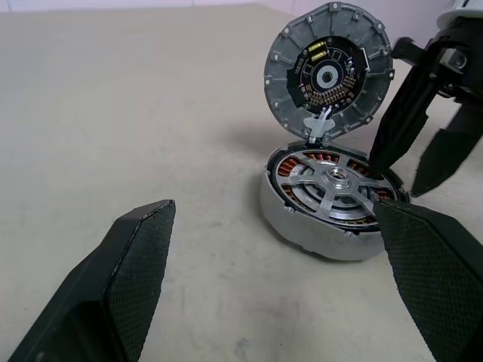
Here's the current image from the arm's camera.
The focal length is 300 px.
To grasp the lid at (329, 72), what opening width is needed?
Around 8.3 cm
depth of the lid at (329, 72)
Around 20.1 cm
